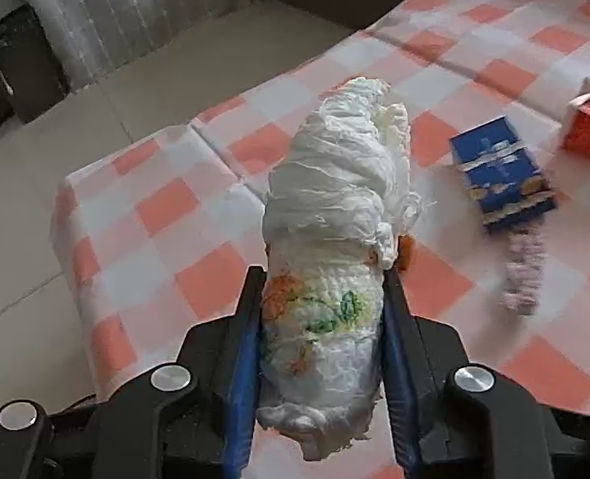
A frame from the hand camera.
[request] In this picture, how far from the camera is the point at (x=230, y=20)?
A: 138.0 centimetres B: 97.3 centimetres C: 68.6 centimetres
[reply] A
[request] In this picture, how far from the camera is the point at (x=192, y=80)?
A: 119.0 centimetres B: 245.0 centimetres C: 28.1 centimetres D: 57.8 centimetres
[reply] A
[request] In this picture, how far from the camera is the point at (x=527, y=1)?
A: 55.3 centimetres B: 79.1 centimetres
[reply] A
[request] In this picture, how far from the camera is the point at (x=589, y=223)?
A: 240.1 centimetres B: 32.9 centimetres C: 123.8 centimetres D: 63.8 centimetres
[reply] B
